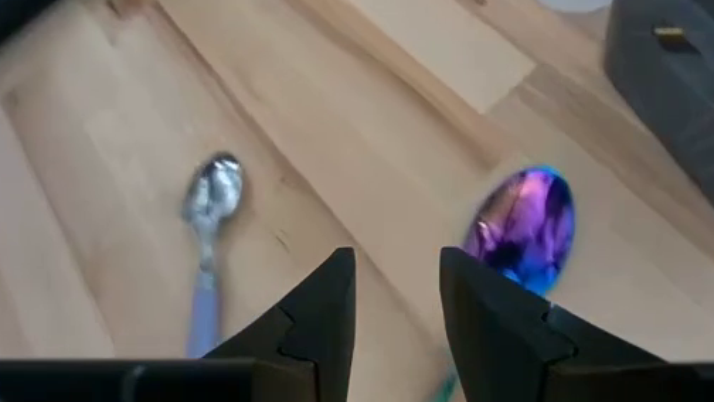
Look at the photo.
[request] Which is more close to camera, point (485, 12) or the purple-bowled teal-handled spoon seen at (522, 228)?
[reply] purple-bowled teal-handled spoon seen at (522, 228)
[request] Which is more close to camera, point (401, 183) or point (142, 159)?
[reply] point (401, 183)
[request] Which is more close to camera, point (146, 300) or point (584, 208)?
[reply] point (584, 208)
[request] Which is more close to camera, point (567, 273) or point (677, 41)?
[reply] point (677, 41)
